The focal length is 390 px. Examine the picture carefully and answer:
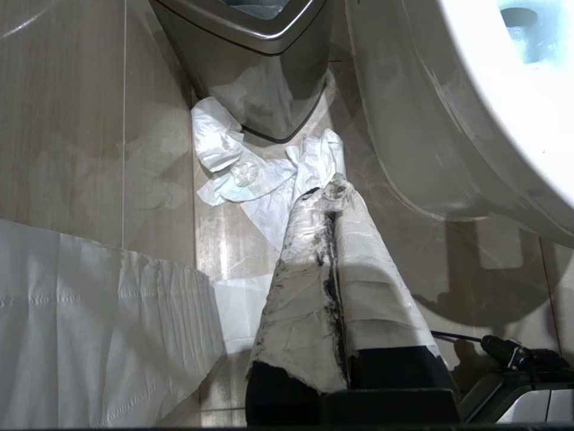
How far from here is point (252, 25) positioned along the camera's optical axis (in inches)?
16.75

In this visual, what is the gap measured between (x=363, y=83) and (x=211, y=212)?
1.231 feet

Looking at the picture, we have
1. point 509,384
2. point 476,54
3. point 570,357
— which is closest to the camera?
point 476,54

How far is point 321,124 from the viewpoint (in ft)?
2.447

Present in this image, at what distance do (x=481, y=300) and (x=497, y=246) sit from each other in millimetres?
102

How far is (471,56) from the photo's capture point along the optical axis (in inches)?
8.29

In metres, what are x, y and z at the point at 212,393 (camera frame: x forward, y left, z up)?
(0.662, 0.127, -0.306)

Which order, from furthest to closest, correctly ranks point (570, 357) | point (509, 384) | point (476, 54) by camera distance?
1. point (570, 357)
2. point (509, 384)
3. point (476, 54)

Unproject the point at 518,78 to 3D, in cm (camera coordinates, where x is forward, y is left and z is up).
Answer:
(20.9, -12.6, 7.5)

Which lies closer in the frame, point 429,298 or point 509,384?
point 509,384

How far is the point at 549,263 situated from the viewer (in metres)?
0.684

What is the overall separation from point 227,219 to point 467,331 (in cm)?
47.1

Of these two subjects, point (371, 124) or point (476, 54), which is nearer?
point (476, 54)

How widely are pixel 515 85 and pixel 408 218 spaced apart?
20.37 inches

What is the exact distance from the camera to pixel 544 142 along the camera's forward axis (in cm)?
20.5

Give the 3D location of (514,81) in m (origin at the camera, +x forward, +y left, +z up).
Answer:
(0.209, -0.124, 0.073)

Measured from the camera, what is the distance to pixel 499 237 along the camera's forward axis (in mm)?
696

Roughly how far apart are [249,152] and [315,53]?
0.782 feet

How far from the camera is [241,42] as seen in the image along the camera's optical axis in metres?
0.442

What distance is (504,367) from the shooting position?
50.3 centimetres

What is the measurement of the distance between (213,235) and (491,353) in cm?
48.5

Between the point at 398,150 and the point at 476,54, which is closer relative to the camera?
the point at 476,54

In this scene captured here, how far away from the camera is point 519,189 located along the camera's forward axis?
0.223m
